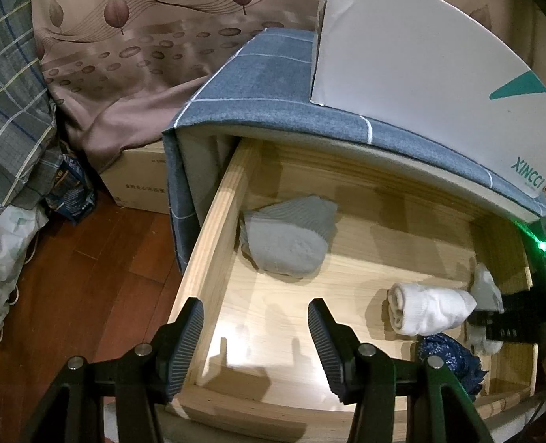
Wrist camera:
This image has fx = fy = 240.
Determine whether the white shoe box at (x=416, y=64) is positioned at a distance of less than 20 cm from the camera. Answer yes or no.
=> yes
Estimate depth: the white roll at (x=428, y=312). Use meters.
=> around 0.173 m
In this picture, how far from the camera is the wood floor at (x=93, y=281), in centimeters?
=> around 49.7 cm
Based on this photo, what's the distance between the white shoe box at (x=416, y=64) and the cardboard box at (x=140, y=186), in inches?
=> around 23.6 in
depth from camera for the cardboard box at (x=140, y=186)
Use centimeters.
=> around 53.7 cm
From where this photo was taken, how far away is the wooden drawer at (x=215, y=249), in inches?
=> around 6.6 in
